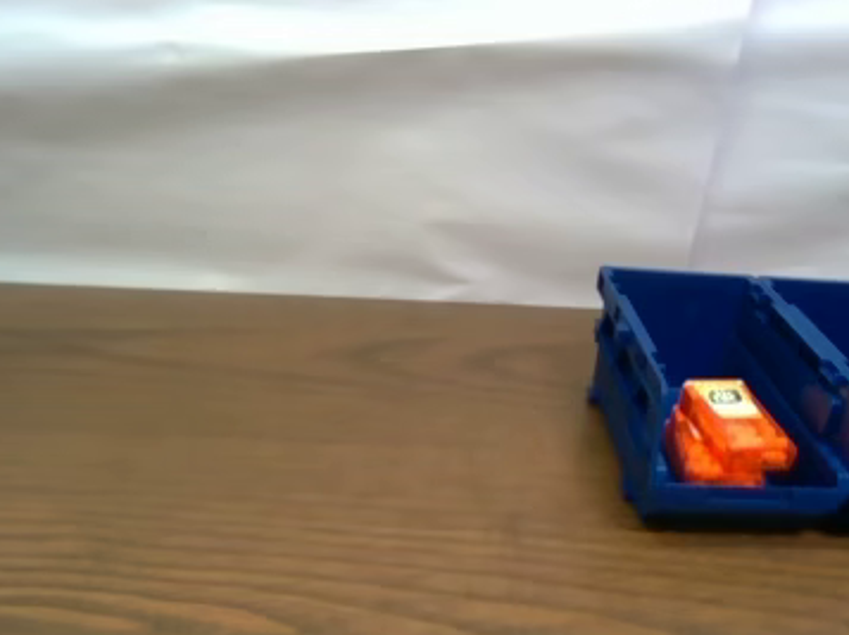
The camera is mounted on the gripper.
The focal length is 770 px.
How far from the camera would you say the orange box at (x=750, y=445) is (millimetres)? 377 mm
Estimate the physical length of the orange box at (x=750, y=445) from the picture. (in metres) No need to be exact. 0.06 m
